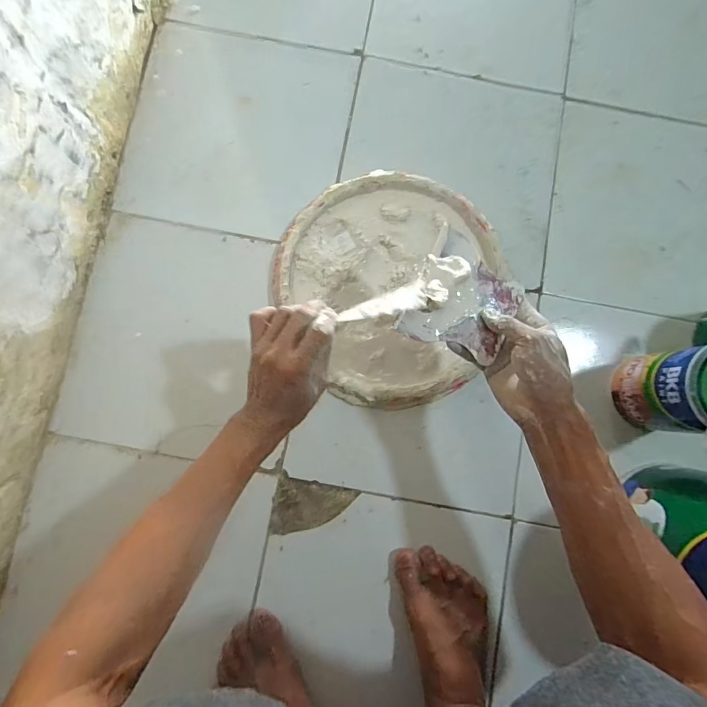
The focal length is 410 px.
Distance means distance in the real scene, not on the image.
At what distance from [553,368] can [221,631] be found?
1.545 ft

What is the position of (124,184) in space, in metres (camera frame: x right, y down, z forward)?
(-0.313, -0.230, 0.562)

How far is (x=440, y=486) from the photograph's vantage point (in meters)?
0.52

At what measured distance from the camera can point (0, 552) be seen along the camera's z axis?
48.0 cm

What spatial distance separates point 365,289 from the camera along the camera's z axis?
54.6 cm

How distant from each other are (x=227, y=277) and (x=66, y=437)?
28.2 cm

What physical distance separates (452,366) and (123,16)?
24.19 inches

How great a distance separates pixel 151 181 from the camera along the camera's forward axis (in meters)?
0.55

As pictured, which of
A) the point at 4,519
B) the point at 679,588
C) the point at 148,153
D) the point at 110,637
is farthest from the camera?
the point at 148,153

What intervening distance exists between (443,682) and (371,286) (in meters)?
0.46

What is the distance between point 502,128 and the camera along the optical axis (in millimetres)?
592

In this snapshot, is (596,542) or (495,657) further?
(495,657)

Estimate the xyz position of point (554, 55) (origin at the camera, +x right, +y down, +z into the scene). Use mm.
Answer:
(294, -437, 603)

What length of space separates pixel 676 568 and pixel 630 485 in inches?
7.46

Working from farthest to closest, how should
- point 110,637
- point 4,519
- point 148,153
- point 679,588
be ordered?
point 148,153
point 4,519
point 679,588
point 110,637

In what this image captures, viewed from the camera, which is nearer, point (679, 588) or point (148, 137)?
point (679, 588)

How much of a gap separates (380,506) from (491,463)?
15.2cm

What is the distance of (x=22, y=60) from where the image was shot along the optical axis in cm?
39.3

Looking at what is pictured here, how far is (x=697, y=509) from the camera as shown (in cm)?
41.0

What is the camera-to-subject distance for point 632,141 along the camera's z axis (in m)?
0.58

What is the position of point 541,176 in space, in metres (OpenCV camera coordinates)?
(0.263, -0.249, 0.578)

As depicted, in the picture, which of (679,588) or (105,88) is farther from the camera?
(105,88)

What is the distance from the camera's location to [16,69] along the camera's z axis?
15.28 inches
